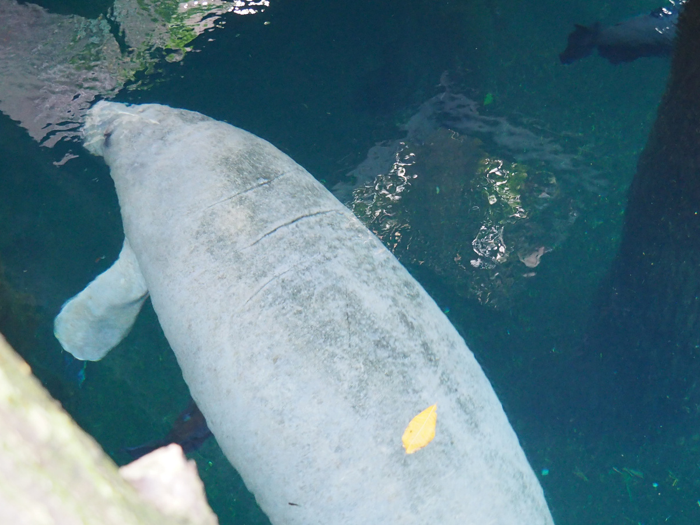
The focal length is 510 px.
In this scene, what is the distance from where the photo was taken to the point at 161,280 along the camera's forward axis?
2524 mm

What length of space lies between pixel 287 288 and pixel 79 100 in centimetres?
270

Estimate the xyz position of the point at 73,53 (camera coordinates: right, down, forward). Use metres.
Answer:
(-2.08, -1.57, 3.87)

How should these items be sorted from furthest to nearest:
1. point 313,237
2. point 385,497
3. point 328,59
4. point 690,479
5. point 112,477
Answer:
point 328,59 → point 690,479 → point 313,237 → point 385,497 → point 112,477

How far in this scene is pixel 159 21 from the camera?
13.3 feet

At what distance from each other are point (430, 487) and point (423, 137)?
9.63ft

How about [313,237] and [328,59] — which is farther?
[328,59]

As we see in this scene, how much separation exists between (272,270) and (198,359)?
0.52 metres

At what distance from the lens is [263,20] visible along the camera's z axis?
420cm

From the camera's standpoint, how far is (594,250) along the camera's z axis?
403 centimetres

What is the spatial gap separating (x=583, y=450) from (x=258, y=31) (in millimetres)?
4118

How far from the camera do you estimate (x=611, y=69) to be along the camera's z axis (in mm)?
4397

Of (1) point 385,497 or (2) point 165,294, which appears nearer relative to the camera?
(1) point 385,497

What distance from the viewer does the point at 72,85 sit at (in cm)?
384

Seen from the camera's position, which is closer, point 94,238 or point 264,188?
point 264,188

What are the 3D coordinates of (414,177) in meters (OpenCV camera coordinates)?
(0.52, -0.69, 4.12)

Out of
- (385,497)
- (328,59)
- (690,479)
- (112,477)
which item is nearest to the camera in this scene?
(112,477)

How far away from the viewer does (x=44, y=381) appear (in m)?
3.35

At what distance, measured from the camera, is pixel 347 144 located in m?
4.18

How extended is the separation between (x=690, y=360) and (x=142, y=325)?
3840mm

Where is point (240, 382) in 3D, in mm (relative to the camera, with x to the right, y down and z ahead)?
(-461, 507, 2164)

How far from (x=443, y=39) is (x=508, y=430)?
3.37 metres

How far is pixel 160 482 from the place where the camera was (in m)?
1.12
